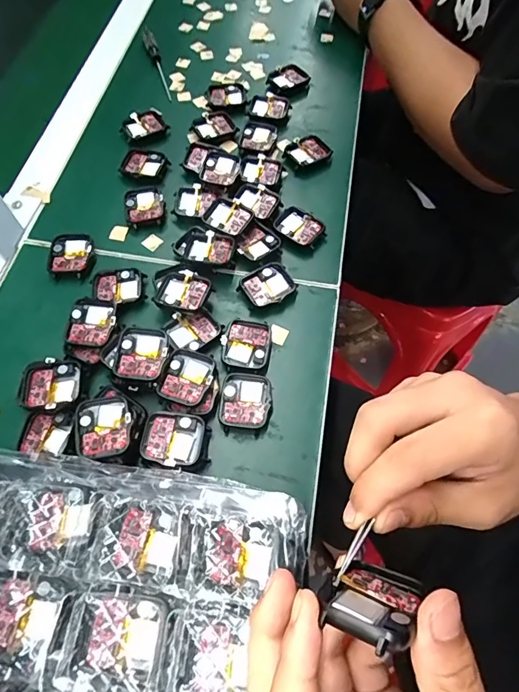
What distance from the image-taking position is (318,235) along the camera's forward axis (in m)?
0.405

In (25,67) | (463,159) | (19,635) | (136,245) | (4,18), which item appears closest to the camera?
(19,635)

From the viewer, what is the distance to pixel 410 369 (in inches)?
34.47

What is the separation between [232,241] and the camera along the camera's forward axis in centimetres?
38.7

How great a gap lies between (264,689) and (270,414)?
0.587 ft

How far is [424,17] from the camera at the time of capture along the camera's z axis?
492 mm

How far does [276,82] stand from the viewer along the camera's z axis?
0.510 metres

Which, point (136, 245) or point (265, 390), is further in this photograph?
point (136, 245)

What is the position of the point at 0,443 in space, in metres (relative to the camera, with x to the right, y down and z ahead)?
(-0.193, 0.072, 0.317)

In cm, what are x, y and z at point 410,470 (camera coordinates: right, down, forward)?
(6.7, 5.5, 19.0)

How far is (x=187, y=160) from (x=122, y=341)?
0.727 feet

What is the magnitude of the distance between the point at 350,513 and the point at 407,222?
51.3 cm

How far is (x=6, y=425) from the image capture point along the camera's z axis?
0.324 m

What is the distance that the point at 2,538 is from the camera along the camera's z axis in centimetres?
23.8

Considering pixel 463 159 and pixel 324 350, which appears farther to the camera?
pixel 463 159

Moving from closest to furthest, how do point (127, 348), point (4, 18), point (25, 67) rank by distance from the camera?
point (127, 348), point (25, 67), point (4, 18)

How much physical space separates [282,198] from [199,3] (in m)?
0.376

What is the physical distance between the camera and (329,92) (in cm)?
50.6

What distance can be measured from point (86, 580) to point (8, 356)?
0.205 metres

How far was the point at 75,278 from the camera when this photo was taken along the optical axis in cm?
38.4

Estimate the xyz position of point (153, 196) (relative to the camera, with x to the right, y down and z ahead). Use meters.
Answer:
(-0.104, -0.147, 0.422)

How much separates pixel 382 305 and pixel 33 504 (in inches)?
26.34

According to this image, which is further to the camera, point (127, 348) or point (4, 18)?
point (4, 18)
